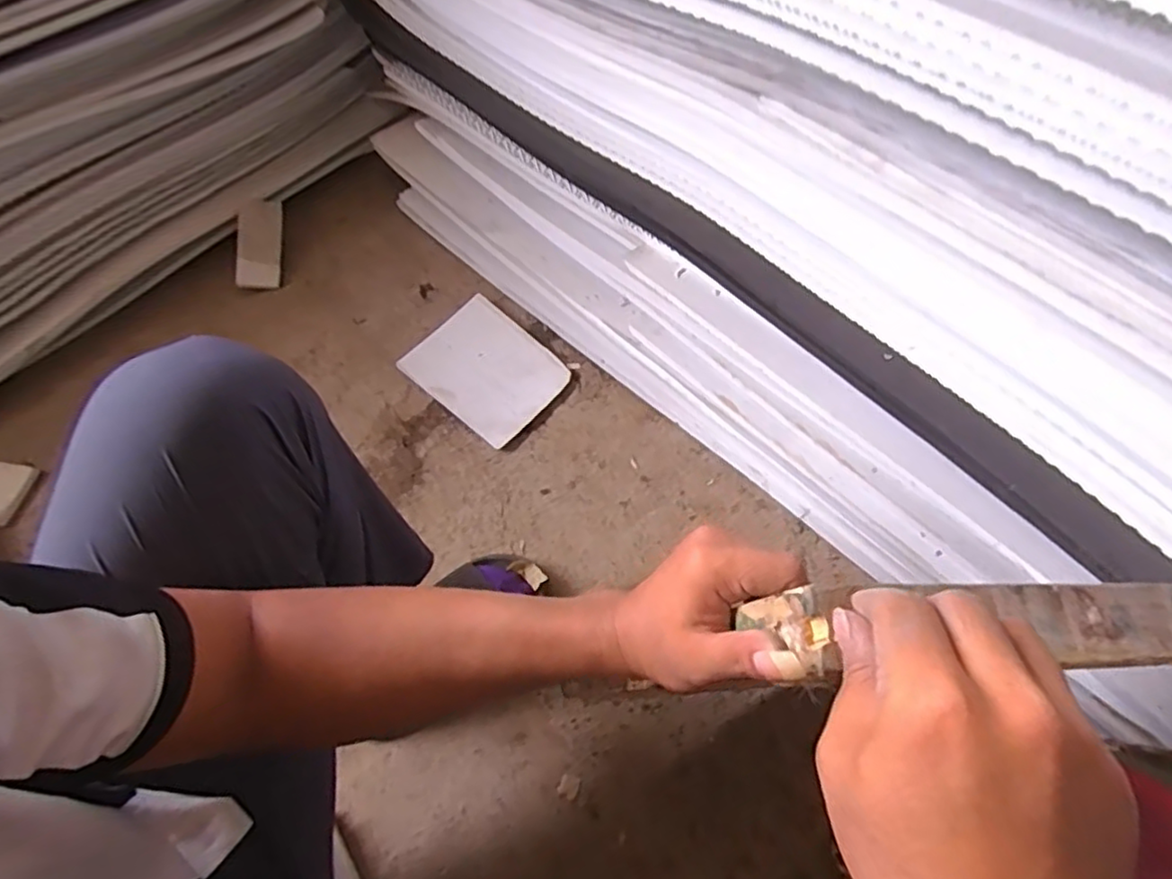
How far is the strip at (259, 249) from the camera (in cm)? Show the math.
Endpoints: (260, 199), (257, 289)
Actual span ≈ 15.6 cm
Span in the image = √((260 - 257)² + (289 - 199)²) = 90 px
Focal length ≈ 650 px
Depth = focal length · actual span / span in the image = 650 · 15.6 / 90 = 112.7 cm
